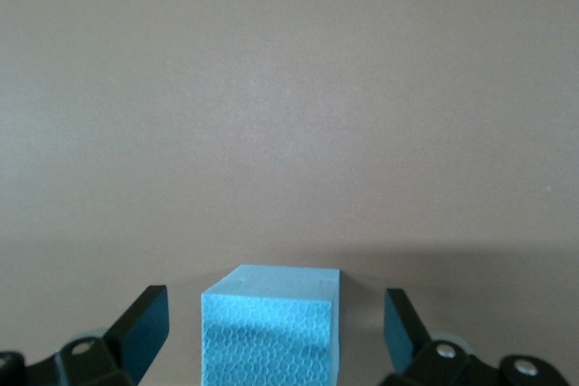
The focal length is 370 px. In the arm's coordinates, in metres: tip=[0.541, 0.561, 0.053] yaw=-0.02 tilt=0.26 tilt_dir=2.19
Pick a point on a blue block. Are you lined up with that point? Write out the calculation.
Blue block: pixel (271, 332)
Going straight down, the gripper lands at: (279, 295)
Error right in the image ≈ -0.003 m
Error up in the image ≈ -0.014 m
Image right, in the arm's axes = (cos(yaw), sin(yaw)) = (cos(-0.02), sin(-0.02)) = (1.000, -0.020)
Image up, in the arm's axes = (-sin(yaw), cos(yaw)) = (0.020, 1.000)
Move = error right × image right + error up × image up = -0.003 × (1.000, -0.020) + (-0.014) × (0.020, 1.000) = (-0.003, -0.014) m
Goal = tip + move = (0.541, 0.561) + (-0.003, -0.014) = (0.538, 0.547) m
Distance to move = √((-0.003)² + (-0.014)²) = 0.014 m
Lined up (within 0.02 m)? 0.014 < 0.02, so yes
